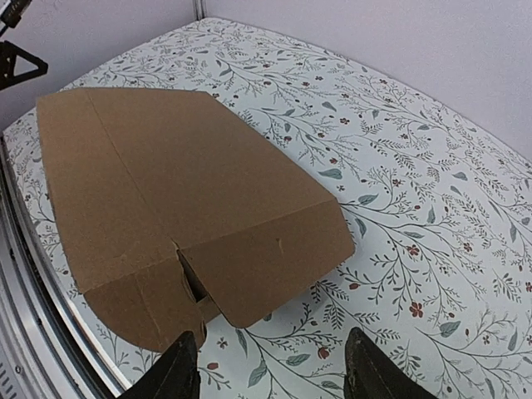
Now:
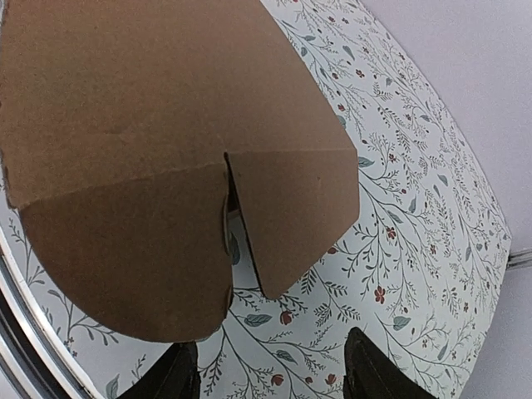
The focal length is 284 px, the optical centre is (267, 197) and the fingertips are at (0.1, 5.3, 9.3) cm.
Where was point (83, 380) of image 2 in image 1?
out of view
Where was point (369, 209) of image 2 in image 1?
[383, 238]
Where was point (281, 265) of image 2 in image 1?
[246, 305]
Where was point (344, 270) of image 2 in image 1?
[371, 299]
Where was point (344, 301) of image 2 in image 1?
[378, 325]
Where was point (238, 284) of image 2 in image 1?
[274, 334]
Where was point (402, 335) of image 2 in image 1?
[455, 339]
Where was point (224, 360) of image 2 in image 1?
[275, 397]
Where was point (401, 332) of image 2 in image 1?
[453, 336]
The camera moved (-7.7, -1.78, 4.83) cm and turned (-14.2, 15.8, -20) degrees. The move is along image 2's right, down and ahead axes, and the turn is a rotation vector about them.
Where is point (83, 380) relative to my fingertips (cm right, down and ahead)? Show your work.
Match in image 1: out of view, so can't triangulate
Depth ~ 14.7 cm
Right of the camera ~ -13.4 cm
Down from the camera ~ 13.3 cm
Offset = (right, down, depth) - fingertips = (-13.4, 13.3, 14.7) - (0.1, 5.3, 9.3) = (-13.5, 8.0, 5.4) cm
Between the fingers? no
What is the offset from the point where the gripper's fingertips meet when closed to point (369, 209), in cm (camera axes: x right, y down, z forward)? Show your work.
Match in image 1: (383, 238)
Lens distortion: small
Without the rotation = (383, 238) rotated by (14.2, -15.8, 20) degrees = (292, 189)
Disparity in x = 292 - 369 = -77 px
Pixels from centre = 292 - 267 = 25 px
Depth = (focal length * move right - pixels from centre * move ahead) / disparity = (284 * (-7.7) - 25 * 4.83) / (-77) = (-2186.8 - 120.75) / (-77) = -2307.55 / (-77) = 30.0 cm
Right of the camera ~ 11.3 cm
Down from the camera ~ 1.3 cm
Offset = (right, down, depth) - fingertips = (11.3, 1.3, 30.0) - (0.1, 5.3, 9.3) = (11.2, -4.0, 20.7) cm
Between the fingers? no
